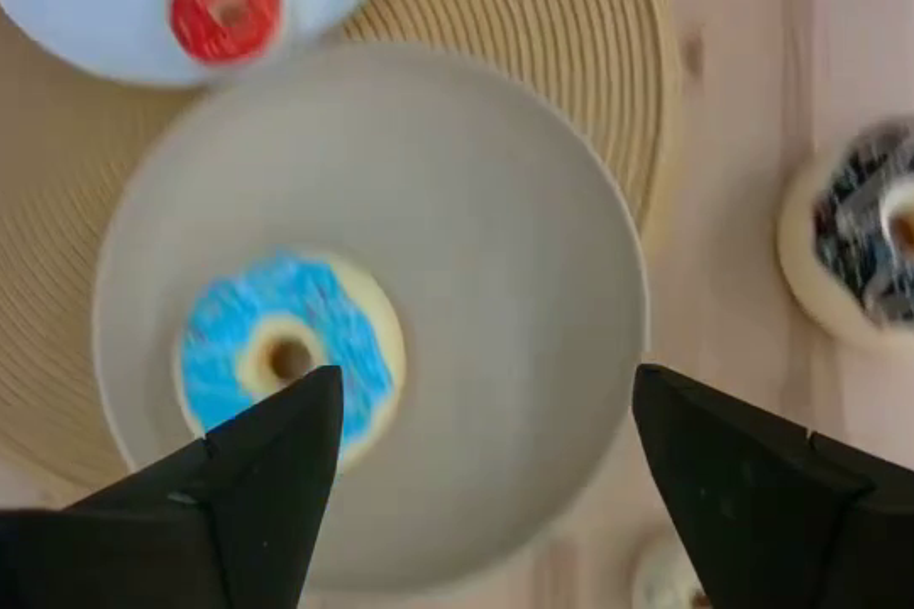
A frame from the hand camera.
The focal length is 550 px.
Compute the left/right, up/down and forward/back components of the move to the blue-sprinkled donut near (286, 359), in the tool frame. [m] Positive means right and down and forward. [-0.071, 0.034, 0.087]
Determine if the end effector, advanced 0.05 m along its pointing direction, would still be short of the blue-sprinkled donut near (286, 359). yes
